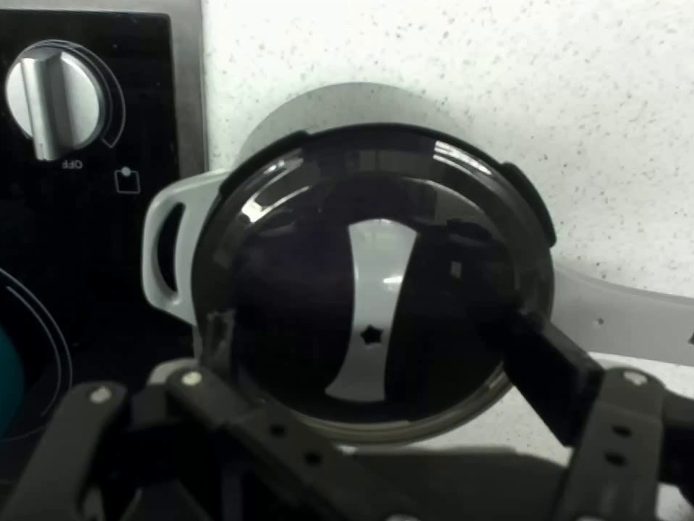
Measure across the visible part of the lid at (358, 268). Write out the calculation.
True span ≈ 8.5 cm
Opposite edges: (223, 195), (478, 333)
Apparent span = √((478 − 223)² + (333 − 195)²) = 290 px
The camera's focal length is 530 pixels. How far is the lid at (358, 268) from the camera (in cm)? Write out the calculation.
Distance from the camera = focal length × true span ÷ apparent span = 530 × 8.5 ÷ 290 = 15.5 cm
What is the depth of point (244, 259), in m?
0.156
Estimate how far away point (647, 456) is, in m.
0.085
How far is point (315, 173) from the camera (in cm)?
14.2
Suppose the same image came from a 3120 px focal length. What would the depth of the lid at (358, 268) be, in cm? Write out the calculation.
Distance from the camera = focal length × true span ÷ apparent span = 3120 × 8.5 ÷ 290 = 91.4 cm
